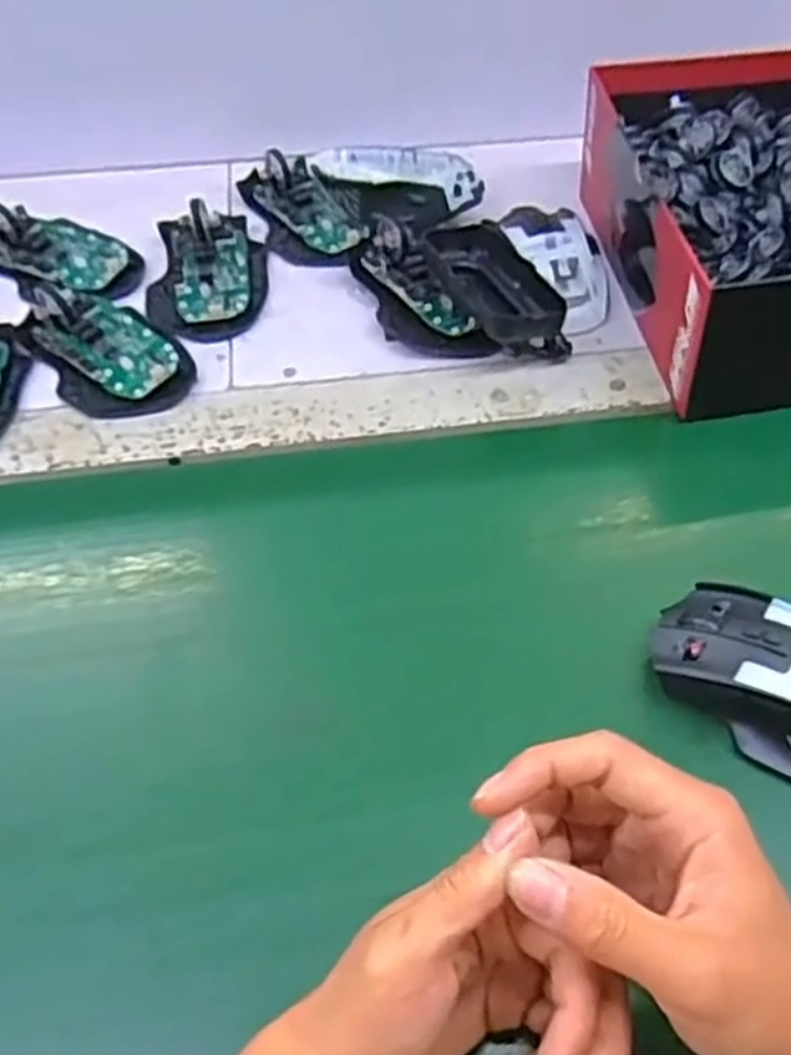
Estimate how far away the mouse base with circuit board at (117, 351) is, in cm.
54.3
